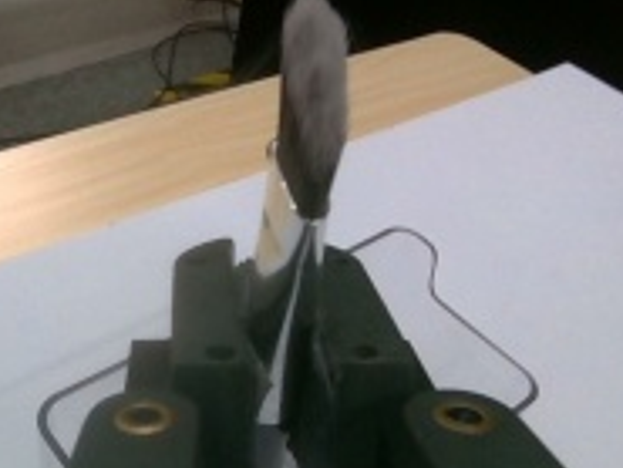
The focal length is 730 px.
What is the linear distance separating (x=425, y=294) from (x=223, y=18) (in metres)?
1.796

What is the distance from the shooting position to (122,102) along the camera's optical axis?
1.669 metres

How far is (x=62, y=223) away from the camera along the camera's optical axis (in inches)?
14.50

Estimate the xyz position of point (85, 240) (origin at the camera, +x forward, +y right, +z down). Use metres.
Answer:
(0.332, -0.106, 0.003)

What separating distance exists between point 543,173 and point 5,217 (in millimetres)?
316

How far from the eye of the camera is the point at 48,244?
1.065 ft

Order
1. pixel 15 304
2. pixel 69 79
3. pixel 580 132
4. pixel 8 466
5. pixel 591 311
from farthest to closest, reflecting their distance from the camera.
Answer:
pixel 69 79 → pixel 580 132 → pixel 591 311 → pixel 15 304 → pixel 8 466

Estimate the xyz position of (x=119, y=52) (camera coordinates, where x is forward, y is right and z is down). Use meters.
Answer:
(1.822, -0.489, -0.464)

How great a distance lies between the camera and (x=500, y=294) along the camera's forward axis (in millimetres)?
375

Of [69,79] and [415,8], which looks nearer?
[415,8]

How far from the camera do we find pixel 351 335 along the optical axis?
0.276 ft

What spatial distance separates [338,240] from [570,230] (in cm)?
13.8

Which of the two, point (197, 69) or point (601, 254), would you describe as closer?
point (601, 254)

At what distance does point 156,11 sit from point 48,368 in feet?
5.837

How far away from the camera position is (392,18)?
1461 millimetres

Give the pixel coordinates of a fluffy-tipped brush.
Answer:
[311, 62]

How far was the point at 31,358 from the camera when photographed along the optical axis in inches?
10.87

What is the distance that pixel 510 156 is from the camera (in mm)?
473
